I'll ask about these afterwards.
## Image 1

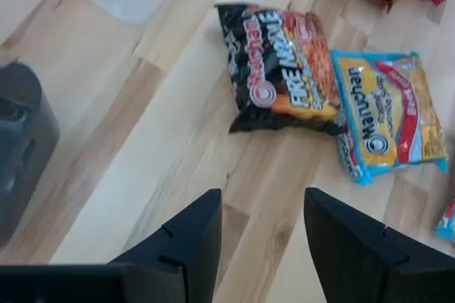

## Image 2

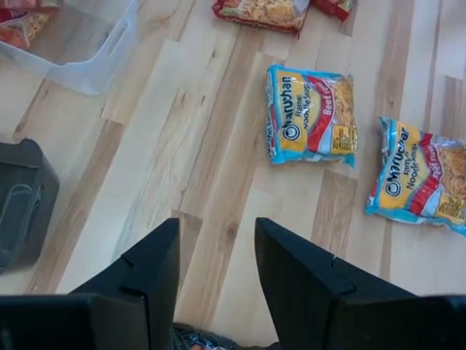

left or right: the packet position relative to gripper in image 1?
Right.
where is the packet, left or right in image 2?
Right.
